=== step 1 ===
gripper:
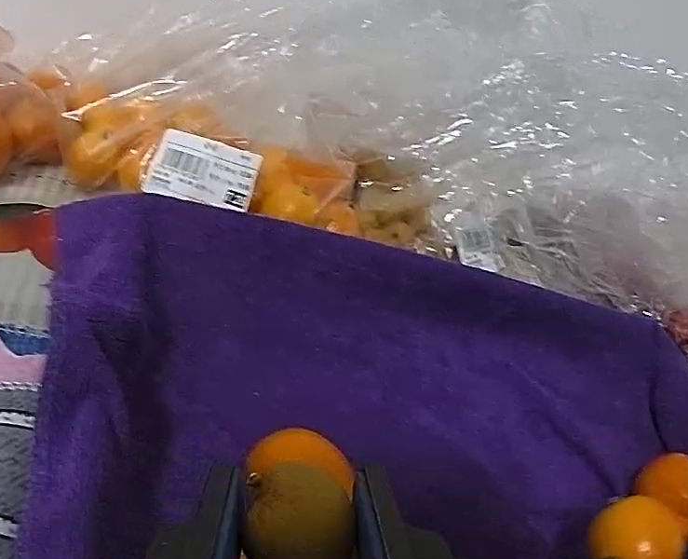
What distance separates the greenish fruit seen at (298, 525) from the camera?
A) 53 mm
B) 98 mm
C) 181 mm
B) 98 mm
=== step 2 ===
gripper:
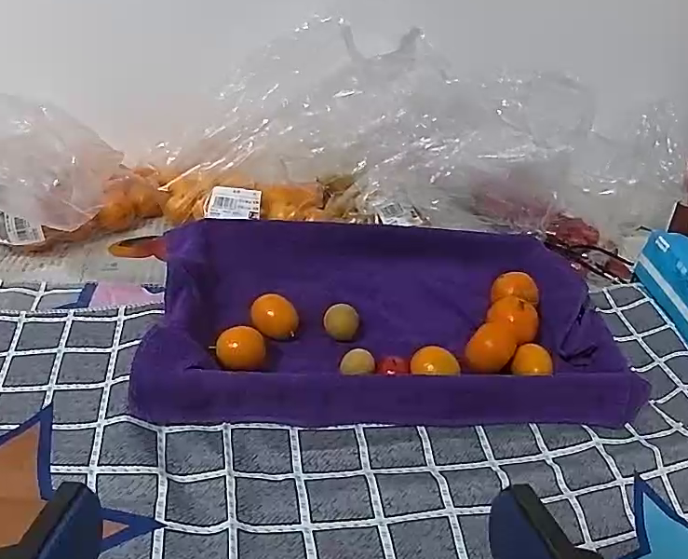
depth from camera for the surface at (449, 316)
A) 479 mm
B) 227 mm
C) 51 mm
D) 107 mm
A) 479 mm
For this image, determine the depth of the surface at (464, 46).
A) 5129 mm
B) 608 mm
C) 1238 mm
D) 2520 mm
B) 608 mm
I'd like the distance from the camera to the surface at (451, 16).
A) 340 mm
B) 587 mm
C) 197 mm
B) 587 mm
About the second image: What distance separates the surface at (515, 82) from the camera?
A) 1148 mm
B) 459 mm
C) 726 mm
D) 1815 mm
B) 459 mm
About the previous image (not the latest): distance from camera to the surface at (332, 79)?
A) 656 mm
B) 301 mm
B) 301 mm
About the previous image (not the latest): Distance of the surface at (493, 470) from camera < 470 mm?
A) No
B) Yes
B) Yes
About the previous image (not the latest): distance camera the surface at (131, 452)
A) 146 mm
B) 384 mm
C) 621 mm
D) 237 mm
A) 146 mm
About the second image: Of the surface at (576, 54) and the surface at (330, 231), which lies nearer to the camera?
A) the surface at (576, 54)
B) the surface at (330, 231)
B) the surface at (330, 231)
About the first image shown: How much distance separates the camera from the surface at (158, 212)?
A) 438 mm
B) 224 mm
B) 224 mm
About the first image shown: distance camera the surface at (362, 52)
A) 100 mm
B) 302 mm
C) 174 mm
B) 302 mm
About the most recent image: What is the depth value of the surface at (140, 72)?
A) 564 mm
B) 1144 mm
A) 564 mm
